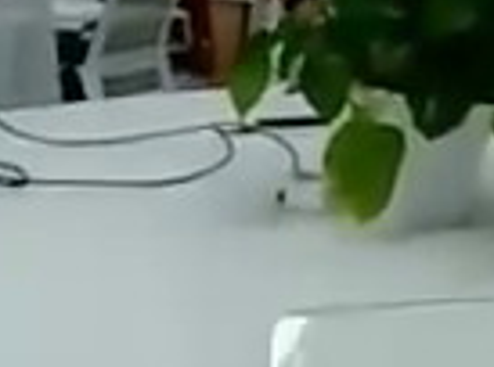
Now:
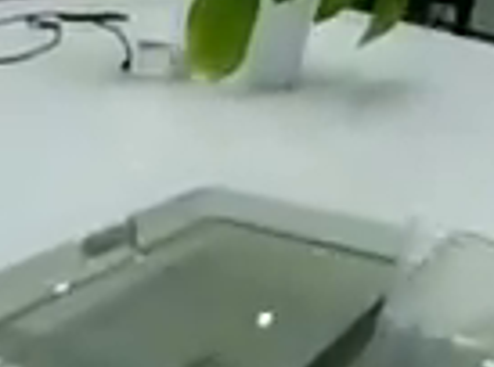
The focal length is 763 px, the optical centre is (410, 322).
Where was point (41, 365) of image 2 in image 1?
out of view
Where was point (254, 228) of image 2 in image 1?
out of view
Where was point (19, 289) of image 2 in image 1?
out of view
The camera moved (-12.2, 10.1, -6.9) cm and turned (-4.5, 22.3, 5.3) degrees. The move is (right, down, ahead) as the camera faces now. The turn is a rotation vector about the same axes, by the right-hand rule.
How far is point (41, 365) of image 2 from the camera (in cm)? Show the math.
Match in image 1: out of view, so can't triangulate
Depth ≈ 20.1 cm
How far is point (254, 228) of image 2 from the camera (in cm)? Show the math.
Match in image 1: out of view, so can't triangulate
Depth ≈ 33.0 cm
